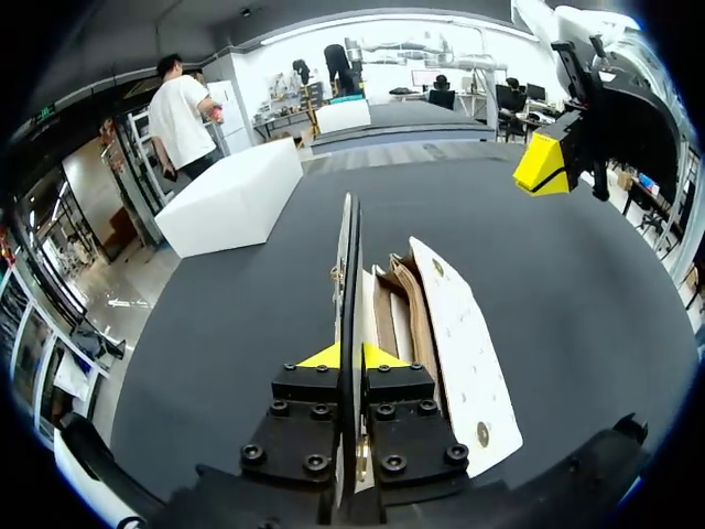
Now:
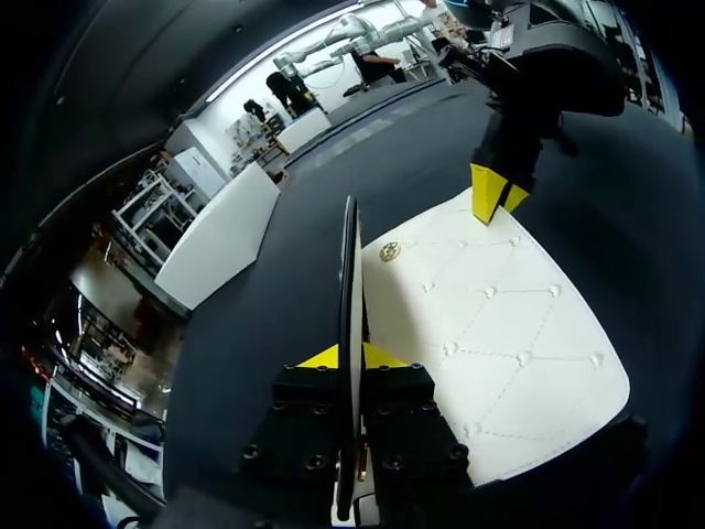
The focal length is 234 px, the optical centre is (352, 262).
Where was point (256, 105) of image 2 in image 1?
[304, 66]
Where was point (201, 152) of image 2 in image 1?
[233, 89]
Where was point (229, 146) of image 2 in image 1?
[263, 93]
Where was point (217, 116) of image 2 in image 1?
[264, 61]
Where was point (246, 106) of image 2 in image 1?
[295, 63]
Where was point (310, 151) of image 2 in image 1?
[342, 142]
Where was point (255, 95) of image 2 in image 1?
[307, 55]
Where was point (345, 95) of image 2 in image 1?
[391, 92]
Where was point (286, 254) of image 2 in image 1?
[300, 250]
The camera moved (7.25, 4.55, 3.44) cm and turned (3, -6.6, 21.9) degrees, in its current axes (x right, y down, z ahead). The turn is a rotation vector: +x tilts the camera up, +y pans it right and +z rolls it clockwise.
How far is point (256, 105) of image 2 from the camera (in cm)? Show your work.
Match in image 1: (304, 66)
Lens distortion: too large to triangulate
Estimated depth ≈ 398.7 cm
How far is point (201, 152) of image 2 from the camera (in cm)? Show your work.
Match in image 1: (233, 89)
Lens distortion: too large to triangulate
Estimated depth ≈ 424.8 cm
